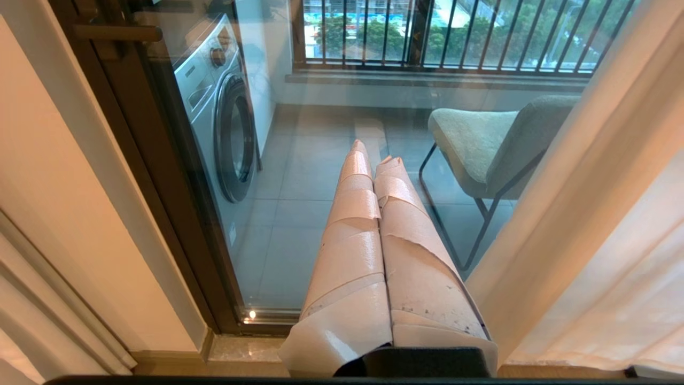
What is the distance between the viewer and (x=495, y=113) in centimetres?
63.3

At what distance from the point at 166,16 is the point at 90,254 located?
507mm

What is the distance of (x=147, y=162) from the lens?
651mm

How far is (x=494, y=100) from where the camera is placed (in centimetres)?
61.6

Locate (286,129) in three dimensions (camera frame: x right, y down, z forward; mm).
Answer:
(-116, -139, 676)

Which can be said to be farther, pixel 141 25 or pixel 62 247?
pixel 62 247

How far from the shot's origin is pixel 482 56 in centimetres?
56.5

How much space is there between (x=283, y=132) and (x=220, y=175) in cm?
17.9

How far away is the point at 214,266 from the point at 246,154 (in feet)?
1.106

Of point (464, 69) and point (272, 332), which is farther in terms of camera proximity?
point (272, 332)

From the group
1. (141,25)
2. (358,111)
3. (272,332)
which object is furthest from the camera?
(272,332)

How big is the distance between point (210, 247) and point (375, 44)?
59.8 cm

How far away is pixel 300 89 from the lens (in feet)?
2.025

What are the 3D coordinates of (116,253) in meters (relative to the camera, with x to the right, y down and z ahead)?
(-0.475, 0.110, 0.709)

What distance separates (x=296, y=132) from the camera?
0.680 m

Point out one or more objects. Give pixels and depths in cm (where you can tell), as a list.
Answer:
- curtains [588, 187]
- grey chair [491, 144]: 67.9 cm

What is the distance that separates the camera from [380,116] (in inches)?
25.62

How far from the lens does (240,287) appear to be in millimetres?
1042
